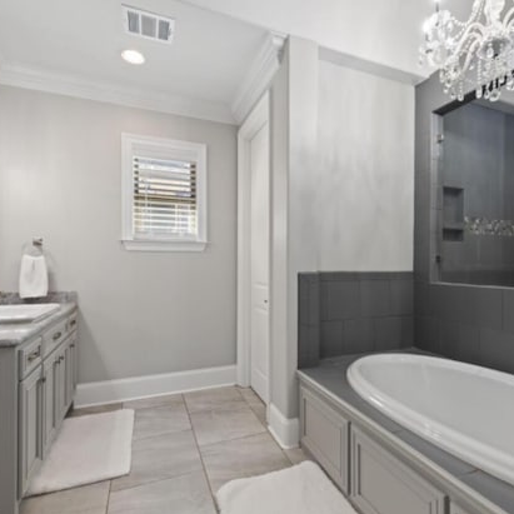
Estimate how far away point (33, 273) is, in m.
2.334
